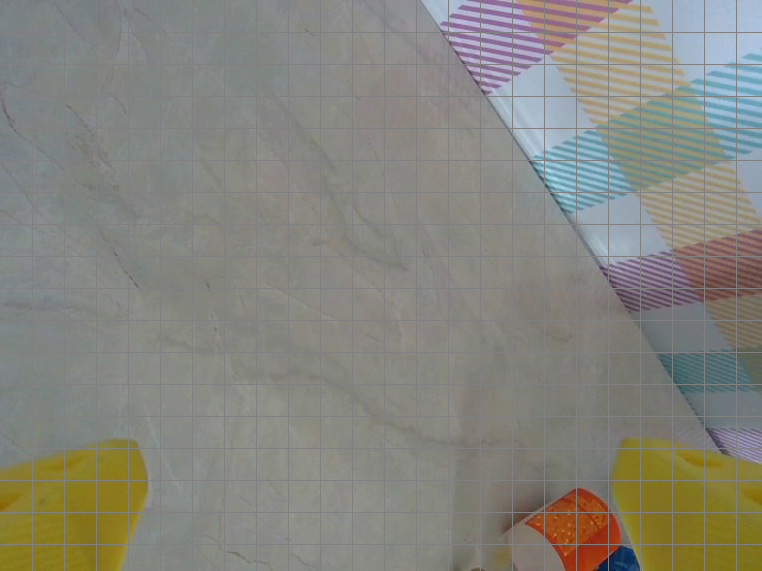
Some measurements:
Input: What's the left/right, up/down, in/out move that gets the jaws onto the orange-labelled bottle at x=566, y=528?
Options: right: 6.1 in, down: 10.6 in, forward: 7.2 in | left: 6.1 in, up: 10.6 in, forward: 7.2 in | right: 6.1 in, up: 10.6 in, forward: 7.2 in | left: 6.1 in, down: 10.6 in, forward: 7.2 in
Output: right: 6.1 in, down: 10.6 in, forward: 7.2 in
